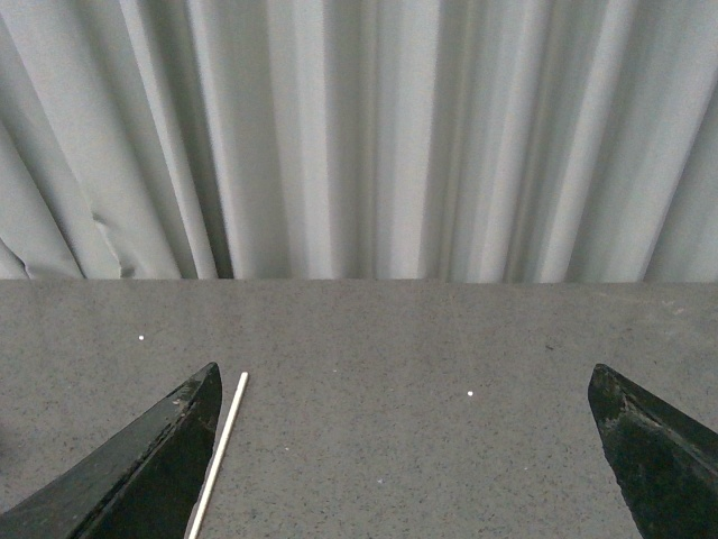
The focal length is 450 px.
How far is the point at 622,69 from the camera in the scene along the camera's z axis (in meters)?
0.563

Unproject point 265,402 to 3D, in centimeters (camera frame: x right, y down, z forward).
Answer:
(-10.0, 13.5, 47.3)

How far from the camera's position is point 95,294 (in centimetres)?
65.7

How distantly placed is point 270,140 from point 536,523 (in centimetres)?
54.6

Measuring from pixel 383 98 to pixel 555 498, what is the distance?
496 mm

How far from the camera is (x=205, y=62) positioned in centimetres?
53.0

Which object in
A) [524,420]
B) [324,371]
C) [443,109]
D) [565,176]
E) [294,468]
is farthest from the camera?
[565,176]

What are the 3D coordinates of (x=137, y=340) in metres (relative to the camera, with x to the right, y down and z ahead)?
(-0.281, 0.084, 0.563)

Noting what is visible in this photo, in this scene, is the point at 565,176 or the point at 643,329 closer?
the point at 643,329

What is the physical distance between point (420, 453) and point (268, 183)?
0.429 m

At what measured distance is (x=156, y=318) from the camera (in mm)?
606

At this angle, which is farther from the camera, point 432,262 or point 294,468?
point 432,262

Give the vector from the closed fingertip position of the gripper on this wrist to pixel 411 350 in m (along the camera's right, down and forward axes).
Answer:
(0.055, 0.070, 0.445)

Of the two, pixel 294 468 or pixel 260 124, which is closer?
pixel 294 468

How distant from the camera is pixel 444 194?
2.160 feet

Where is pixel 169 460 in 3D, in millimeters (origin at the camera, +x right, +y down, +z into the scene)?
(-33, 32, 76)

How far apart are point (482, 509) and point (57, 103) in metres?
0.633

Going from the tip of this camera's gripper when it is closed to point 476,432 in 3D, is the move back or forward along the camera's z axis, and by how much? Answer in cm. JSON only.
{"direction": "forward", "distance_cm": 33.7}

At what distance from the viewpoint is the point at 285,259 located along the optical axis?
73.9 cm

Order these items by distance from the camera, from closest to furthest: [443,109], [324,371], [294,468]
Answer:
[294,468]
[324,371]
[443,109]

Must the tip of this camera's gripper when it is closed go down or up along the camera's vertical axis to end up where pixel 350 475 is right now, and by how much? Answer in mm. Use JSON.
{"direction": "down", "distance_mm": 157}

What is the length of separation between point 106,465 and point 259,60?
59.3 cm

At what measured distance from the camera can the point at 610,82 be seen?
54.5 centimetres

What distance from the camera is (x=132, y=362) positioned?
0.530 m

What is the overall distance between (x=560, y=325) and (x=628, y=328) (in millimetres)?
88

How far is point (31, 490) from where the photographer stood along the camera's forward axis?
387mm

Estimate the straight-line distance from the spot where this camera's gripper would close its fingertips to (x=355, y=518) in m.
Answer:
0.317
